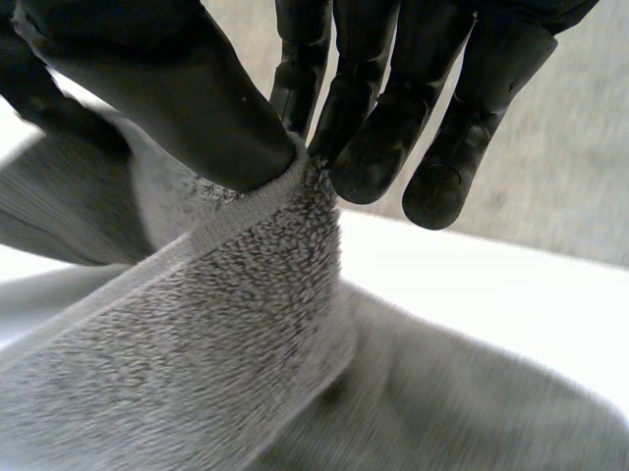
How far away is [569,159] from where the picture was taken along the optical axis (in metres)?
0.582

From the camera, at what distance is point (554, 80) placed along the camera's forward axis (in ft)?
1.869

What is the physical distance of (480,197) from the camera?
65.7 centimetres

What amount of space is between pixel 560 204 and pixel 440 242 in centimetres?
19.1

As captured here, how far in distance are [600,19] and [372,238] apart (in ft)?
1.441

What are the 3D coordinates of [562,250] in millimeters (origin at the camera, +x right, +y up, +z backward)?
(401, -29, -612)

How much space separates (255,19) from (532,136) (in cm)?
57.5

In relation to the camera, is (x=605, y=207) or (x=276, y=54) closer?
(x=605, y=207)

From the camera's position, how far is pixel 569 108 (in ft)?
1.865

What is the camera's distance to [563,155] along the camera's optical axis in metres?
0.585

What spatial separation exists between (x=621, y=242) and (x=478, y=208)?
0.679 ft

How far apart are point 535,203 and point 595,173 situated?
0.292ft

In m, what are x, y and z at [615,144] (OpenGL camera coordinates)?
(0.438, 0.126, -0.552)

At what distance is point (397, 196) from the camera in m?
0.724

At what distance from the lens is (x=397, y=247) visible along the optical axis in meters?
0.607

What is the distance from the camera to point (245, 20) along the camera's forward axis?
799mm

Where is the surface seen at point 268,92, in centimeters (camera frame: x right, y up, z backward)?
(-8.9, 29.4, -81.2)

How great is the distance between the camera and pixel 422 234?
656 mm

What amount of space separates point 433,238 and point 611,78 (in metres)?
0.333
